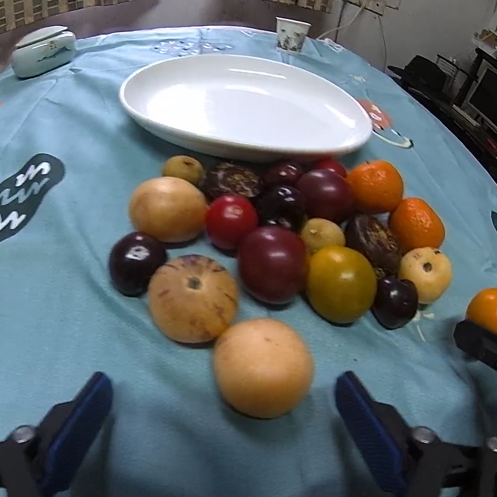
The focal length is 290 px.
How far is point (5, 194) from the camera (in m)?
0.186
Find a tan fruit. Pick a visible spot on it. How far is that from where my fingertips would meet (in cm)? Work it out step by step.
Where the fingertips would meet: pixel (222, 368), depth ≈ 13.1 cm
Tan fruit: pixel (264, 367), depth ≈ 11.0 cm
Ahead = object depth - fingertip depth = 11.0 - 13.1 = -2.1 cm
Right of the fingertips ≈ 1.6 cm
Down from the fingertips ≈ -0.6 cm
Straight-line distance = √(ahead² + right² + down²) = √((-2.1)² + 1.6² + (-0.6)²) = 2.7 cm
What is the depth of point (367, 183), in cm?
17.0
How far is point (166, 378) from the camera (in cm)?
13.0
